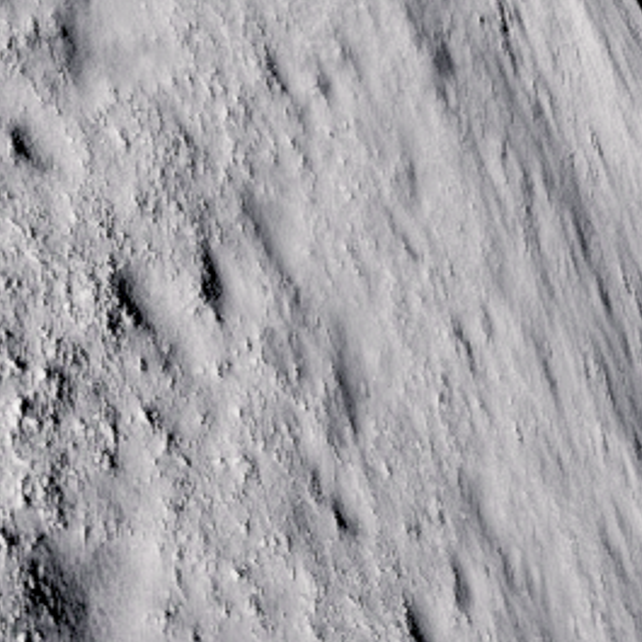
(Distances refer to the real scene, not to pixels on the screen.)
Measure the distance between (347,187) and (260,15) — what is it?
2.23m

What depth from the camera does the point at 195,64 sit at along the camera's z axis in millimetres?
7387

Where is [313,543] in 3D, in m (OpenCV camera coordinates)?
(-0.12, 1.79, 6.56)

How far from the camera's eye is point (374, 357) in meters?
8.52

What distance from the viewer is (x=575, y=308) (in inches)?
603

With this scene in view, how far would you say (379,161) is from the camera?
10.2m

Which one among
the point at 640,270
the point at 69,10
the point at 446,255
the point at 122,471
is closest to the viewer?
the point at 122,471

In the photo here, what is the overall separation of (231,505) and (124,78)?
365cm

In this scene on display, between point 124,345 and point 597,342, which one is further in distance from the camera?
point 597,342

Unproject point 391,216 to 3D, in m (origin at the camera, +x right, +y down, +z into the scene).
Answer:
(0.79, -1.32, 9.98)

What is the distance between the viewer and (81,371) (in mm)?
5007

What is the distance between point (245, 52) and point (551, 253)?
862 cm

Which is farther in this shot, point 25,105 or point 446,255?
point 446,255

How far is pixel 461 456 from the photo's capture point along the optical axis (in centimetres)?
948

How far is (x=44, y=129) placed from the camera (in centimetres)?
541

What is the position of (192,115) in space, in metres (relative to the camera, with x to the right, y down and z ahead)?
(-1.23, -1.95, 7.10)

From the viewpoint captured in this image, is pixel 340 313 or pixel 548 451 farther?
pixel 548 451

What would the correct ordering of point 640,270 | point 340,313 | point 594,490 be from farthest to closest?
point 640,270
point 594,490
point 340,313

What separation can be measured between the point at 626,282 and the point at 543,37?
22.5ft

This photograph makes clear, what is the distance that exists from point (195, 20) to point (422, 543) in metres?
5.66

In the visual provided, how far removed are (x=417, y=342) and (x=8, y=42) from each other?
229 inches

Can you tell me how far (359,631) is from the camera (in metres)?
6.71

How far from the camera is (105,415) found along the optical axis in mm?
5068
